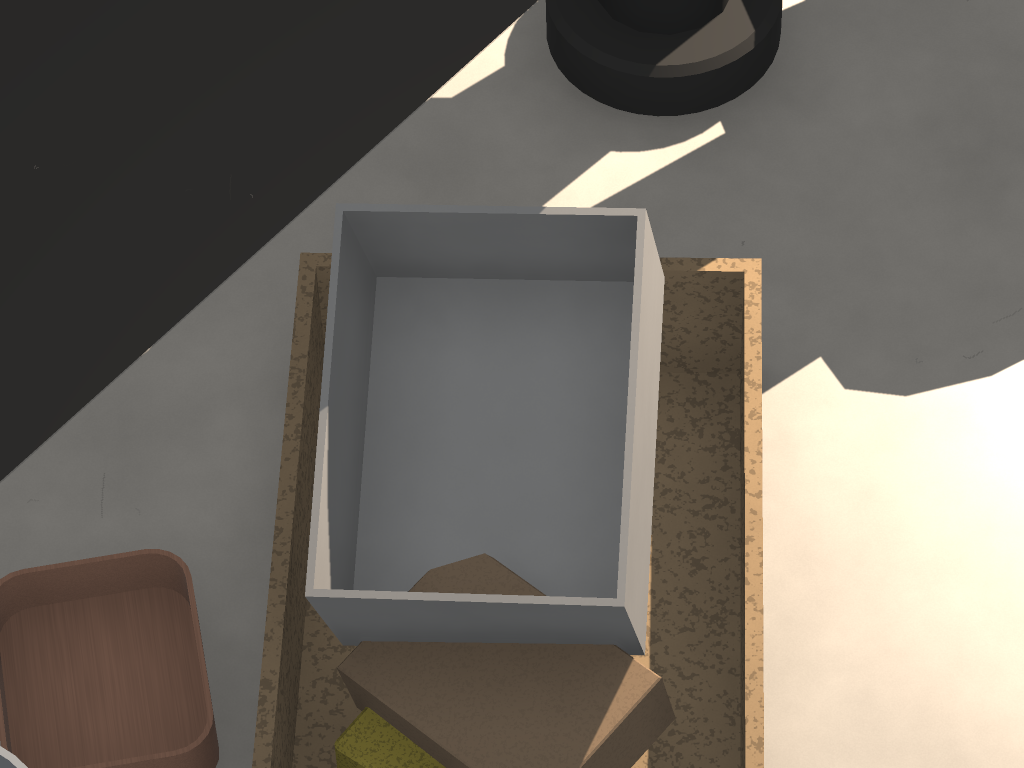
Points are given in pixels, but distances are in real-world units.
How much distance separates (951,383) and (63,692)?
41.7cm

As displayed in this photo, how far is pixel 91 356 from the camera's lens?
9.087 feet

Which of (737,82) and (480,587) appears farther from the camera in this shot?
(737,82)

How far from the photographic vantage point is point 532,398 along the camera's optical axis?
1.51m

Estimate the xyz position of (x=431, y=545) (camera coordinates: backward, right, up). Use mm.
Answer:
(-1501, -33, -66)

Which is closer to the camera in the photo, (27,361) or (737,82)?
(737,82)

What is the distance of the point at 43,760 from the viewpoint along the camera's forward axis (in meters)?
1.52

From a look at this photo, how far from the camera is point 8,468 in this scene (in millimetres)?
2707

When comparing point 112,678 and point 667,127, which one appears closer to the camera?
point 112,678

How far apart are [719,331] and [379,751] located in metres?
0.26

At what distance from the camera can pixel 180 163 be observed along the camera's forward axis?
9.469 feet

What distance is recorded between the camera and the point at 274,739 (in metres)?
1.44

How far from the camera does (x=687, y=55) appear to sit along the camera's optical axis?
67.15 inches

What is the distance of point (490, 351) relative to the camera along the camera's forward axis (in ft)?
4.99

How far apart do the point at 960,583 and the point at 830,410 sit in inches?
4.20

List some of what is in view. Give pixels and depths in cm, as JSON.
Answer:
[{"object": "bin", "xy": [488, 422], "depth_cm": 151.3}]

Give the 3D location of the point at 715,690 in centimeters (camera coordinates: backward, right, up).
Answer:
(-152.9, 8.5, -12.8)

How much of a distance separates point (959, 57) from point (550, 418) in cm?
35.3
